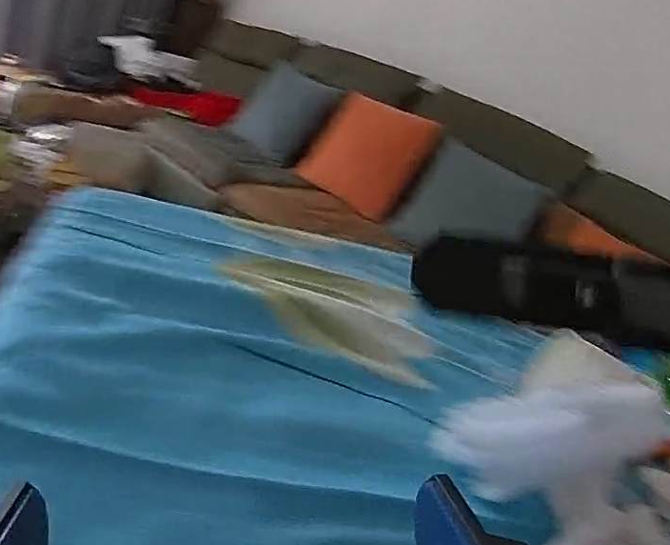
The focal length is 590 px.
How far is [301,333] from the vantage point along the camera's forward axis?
337 millimetres

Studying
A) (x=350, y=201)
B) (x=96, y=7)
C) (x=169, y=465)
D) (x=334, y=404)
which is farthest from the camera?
(x=96, y=7)

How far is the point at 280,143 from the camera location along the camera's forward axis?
2317 millimetres

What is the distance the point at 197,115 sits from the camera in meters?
2.548

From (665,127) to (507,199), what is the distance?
672mm

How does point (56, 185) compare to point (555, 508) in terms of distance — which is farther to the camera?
point (56, 185)

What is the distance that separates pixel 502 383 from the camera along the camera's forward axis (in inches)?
15.15

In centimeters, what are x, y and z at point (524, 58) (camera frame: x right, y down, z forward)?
(76.4, -83.5, 211.0)

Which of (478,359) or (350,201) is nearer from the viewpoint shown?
(478,359)

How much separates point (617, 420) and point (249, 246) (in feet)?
0.947

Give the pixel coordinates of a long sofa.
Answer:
[417,164]

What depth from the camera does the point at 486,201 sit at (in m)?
1.774

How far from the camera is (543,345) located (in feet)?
1.607

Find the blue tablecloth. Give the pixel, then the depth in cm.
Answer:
(188, 440), 22.2 cm

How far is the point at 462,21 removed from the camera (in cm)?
230.8

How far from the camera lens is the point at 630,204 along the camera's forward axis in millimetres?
1692

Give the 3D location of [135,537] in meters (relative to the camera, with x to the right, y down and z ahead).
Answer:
(-0.062, 0.085, 0.167)

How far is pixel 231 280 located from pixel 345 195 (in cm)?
174.7

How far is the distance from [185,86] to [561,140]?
186.6cm
